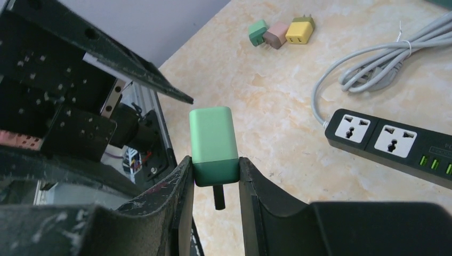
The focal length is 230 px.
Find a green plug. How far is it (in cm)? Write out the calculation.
Position in the image: (258, 29)
Edges: (254, 23), (263, 42)
Apparent size = √((263 - 254)² + (42 - 23)²) = 21 px
Real size ≈ 4.8 cm
Depth = focal length · real size / apparent size = 230 · 4.8 / 21 = 52.6 cm
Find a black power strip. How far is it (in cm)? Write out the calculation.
Position in the image: (411, 149)
Edges: (386, 165), (401, 123)
Apparent size = √((401 - 386)² + (165 - 123)²) = 45 px
Real size ≈ 5.3 cm
Depth = focal length · real size / apparent size = 230 · 5.3 / 45 = 27.1 cm
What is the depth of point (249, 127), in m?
0.436
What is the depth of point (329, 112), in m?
0.363
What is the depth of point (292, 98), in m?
0.411
